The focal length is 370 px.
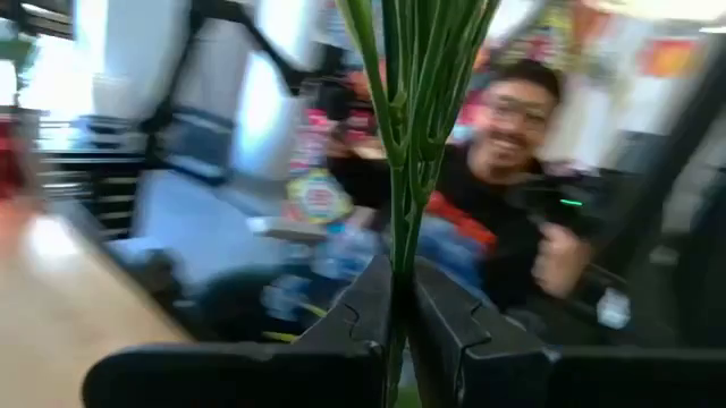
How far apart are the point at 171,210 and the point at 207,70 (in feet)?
4.27

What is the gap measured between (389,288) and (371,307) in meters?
0.01

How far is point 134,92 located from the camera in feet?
9.17

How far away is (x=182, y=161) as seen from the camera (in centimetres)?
315.6

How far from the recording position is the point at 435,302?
75mm

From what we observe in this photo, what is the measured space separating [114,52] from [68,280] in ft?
9.61

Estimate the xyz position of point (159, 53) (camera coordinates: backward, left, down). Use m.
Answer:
(-2.779, 1.579, -1.184)

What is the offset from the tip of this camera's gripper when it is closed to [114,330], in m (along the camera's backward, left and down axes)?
(-0.311, 0.302, 0.122)

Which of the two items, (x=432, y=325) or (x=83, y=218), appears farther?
(x=83, y=218)

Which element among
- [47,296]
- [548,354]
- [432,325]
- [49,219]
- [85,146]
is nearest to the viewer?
[548,354]

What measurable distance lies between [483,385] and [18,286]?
578 millimetres

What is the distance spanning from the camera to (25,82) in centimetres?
59.4

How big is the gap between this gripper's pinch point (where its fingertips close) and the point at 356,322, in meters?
0.04

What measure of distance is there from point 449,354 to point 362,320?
17mm

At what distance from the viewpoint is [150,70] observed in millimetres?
2792

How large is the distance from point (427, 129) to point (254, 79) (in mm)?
3349

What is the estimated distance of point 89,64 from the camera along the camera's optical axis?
8.630ft

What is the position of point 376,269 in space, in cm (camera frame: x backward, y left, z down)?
(-9.5, -0.3, 1.6)

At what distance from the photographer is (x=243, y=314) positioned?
51.7cm

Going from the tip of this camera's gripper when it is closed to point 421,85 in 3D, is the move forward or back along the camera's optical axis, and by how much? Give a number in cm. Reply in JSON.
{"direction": "back", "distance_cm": 2.1}

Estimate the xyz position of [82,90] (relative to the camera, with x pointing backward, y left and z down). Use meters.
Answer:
(-2.660, 2.079, -0.869)

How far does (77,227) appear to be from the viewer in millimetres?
568

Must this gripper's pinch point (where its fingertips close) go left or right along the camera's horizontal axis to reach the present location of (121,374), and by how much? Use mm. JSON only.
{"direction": "left", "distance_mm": 34}

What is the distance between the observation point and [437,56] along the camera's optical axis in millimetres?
86

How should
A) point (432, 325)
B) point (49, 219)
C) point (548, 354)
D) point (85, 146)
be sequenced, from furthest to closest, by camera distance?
1. point (85, 146)
2. point (49, 219)
3. point (432, 325)
4. point (548, 354)
